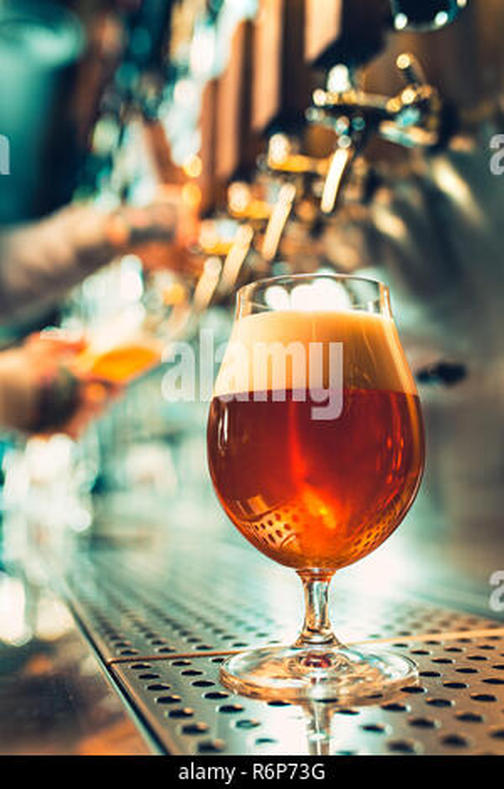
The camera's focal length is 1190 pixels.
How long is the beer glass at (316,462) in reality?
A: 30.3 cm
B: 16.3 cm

B

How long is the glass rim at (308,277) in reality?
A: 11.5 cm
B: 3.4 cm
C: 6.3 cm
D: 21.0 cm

C

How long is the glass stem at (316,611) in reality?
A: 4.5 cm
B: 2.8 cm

B

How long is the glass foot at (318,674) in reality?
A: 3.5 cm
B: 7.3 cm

B

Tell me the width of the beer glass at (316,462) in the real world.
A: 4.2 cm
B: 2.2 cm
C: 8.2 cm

C

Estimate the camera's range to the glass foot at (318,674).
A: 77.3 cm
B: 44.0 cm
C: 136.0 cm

B

